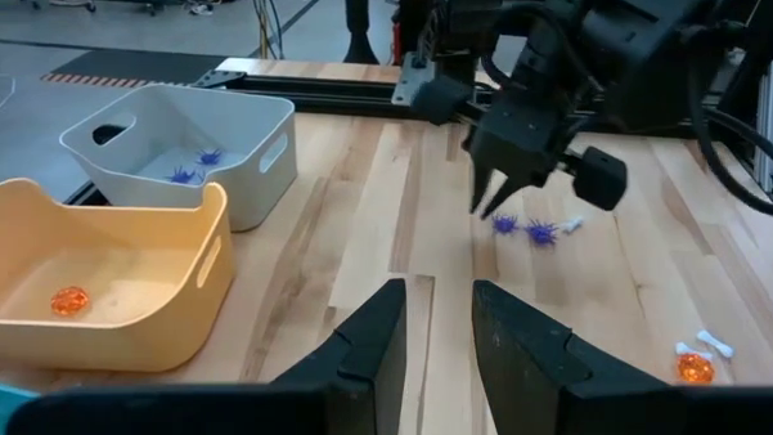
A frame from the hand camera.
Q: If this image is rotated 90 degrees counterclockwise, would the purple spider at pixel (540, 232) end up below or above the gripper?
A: above
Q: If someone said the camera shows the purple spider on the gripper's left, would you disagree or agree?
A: disagree
